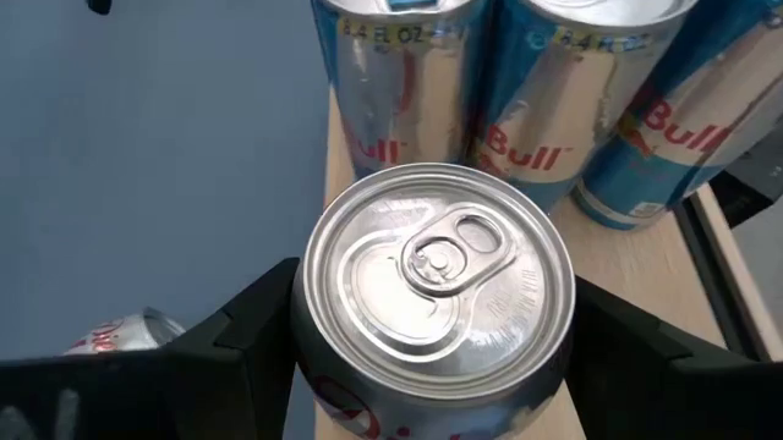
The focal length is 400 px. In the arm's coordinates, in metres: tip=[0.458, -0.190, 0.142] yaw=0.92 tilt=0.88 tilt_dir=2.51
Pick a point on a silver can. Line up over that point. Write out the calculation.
Silver can: pixel (438, 263)
Going straight down, the gripper lands at: (431, 288)
Gap right in the picture ≈ -0.001 m
Gap up in the picture ≈ -0.006 m (as if seen from straight overhead; perspective puts the point's pixel above the landing spot)
Picture right, in the arm's axes = (cos(yaw), sin(yaw)) = (cos(0.92), sin(0.92)) = (0.606, 0.796)
Picture up, in the arm's axes = (-sin(yaw), cos(yaw)) = (-0.796, 0.606)
Move = gap right × picture right + gap up × picture up = -0.001 × (0.606, 0.796) + (-0.006) × (-0.796, 0.606) = (0.004, -0.004) m
Goal = tip + move = (0.458, -0.190) + (0.004, -0.004) = (0.462, -0.194) m
Length of the move = √(0.004² + (-0.004)²) = 0.006 m
Lined up to begin with (within 0.02 m)? 0.006 < 0.02, so yes
